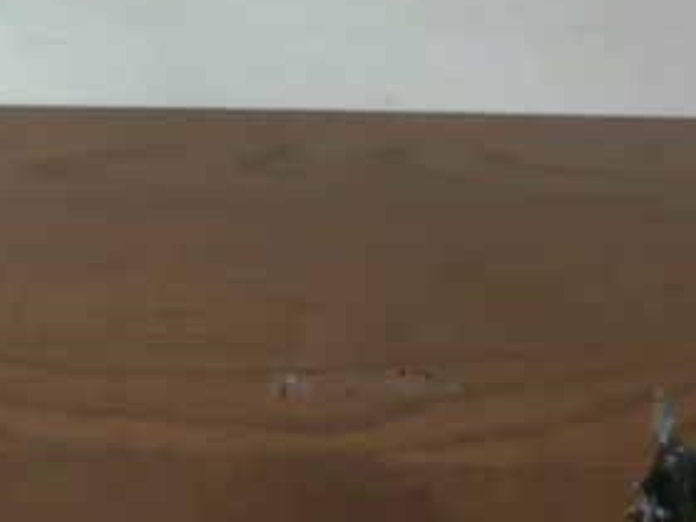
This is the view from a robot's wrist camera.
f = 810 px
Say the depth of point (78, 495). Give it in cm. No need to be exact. Approximately 30cm
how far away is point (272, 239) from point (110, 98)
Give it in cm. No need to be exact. Approximately 22cm
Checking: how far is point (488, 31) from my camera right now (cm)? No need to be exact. Approximately 60cm
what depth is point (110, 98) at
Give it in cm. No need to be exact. Approximately 59cm
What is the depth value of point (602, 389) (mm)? Approximately 379mm
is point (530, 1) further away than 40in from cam No
